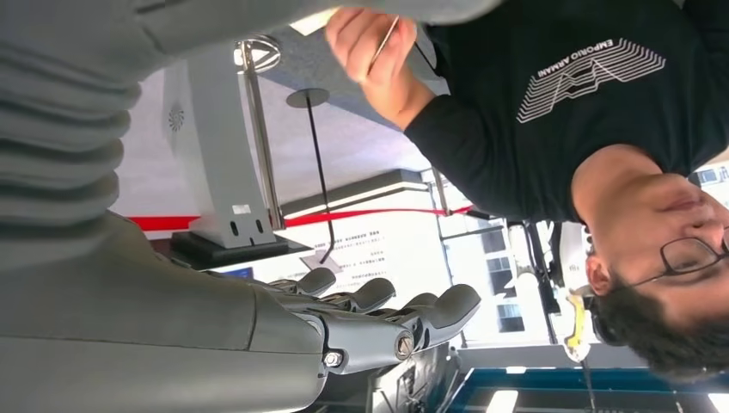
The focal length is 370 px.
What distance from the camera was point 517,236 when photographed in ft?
5.707

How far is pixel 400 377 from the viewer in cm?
282.9

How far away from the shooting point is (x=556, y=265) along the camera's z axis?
5.241 feet

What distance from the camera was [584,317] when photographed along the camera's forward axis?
5.071ft

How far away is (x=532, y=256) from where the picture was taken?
170.1cm

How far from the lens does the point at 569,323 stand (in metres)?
1.558

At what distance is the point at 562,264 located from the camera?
155.3 centimetres

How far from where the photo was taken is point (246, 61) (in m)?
1.799
